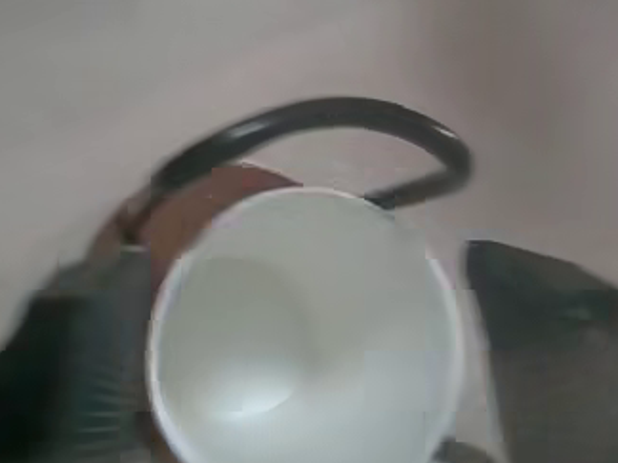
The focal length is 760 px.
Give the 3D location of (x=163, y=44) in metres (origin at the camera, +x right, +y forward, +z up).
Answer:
(-0.052, 0.260, 0.066)

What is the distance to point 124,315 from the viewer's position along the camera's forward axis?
87mm

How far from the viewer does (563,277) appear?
8.9cm

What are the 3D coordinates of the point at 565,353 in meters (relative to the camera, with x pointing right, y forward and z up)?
(0.026, 0.080, -0.012)

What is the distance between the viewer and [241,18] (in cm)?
27.0

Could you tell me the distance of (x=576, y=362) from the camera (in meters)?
0.08

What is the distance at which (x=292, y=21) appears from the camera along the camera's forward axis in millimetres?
276

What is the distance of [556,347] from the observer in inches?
3.19

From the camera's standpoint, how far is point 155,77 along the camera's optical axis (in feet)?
0.85

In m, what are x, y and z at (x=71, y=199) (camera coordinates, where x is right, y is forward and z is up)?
(-0.079, 0.245, 0.011)

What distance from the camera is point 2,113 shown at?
241 millimetres

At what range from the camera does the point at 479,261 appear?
0.10 m
